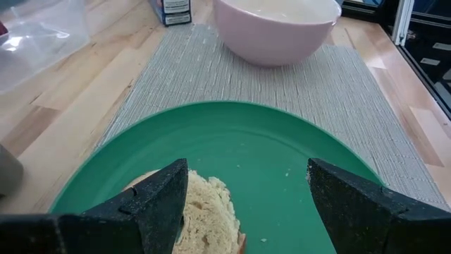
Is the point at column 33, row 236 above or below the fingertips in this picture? Below
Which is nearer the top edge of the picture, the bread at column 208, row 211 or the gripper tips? The gripper tips
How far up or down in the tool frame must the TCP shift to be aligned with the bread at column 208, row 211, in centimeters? Down: 5.5 centimeters
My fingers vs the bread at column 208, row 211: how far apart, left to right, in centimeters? Left: 2.4 centimeters
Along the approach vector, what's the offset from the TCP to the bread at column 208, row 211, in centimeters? 3.6 centimeters
